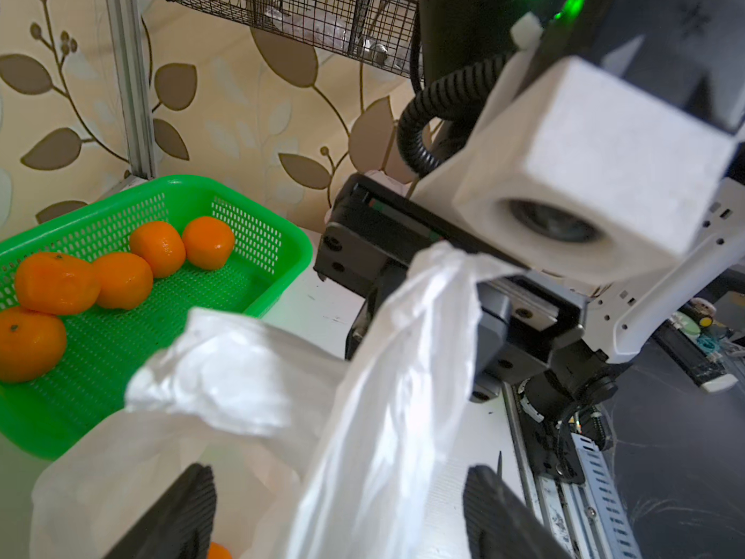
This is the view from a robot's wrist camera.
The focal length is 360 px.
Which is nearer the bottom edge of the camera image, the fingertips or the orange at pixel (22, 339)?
the fingertips
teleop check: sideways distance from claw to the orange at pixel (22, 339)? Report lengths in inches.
12.7 left
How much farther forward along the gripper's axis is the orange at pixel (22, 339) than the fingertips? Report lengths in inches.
9.3
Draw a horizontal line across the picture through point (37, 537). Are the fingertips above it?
yes
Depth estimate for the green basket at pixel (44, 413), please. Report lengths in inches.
14.4
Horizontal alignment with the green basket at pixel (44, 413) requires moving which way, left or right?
left
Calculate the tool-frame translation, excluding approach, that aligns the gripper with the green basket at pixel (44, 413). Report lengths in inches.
12.0 left, 7.6 down
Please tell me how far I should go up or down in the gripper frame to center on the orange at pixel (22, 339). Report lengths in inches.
5.0 down
